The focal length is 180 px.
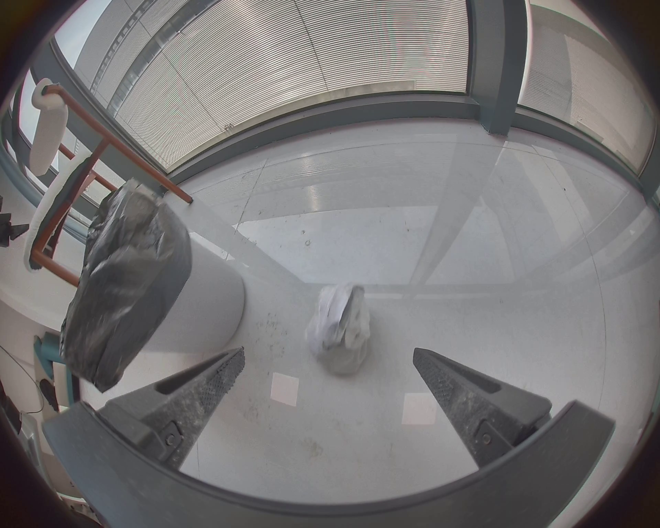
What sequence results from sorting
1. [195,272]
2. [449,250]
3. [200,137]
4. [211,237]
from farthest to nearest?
1. [200,137]
2. [211,237]
3. [449,250]
4. [195,272]

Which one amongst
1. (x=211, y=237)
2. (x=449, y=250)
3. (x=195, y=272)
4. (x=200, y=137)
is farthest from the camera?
(x=200, y=137)

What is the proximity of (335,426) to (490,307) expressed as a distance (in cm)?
25.6

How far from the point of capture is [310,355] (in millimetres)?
230

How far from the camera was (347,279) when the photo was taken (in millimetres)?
258

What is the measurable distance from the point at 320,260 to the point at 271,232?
126 millimetres

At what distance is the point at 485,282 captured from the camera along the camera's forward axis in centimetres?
19.6

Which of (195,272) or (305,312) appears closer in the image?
(195,272)

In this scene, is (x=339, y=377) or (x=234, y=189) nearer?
(x=339, y=377)

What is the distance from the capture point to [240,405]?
0.224 meters

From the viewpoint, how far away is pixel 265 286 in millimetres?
294

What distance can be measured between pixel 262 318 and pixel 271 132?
55.6 centimetres

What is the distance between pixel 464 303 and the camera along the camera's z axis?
0.197m

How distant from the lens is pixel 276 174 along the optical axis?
0.415 meters

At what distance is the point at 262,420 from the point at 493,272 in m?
0.402

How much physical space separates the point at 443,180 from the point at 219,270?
406 mm

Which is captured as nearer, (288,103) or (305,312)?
(305,312)

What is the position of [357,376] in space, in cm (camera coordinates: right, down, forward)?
(3.7, 14.2, 20.4)

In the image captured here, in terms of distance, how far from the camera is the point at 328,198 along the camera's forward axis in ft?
1.079

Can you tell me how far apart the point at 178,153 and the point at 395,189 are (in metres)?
0.959

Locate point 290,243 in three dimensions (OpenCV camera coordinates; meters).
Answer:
(-0.066, -0.038, 0.313)

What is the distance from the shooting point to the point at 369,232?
276mm

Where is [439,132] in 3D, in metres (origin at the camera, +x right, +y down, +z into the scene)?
(0.267, -0.317, 0.324)
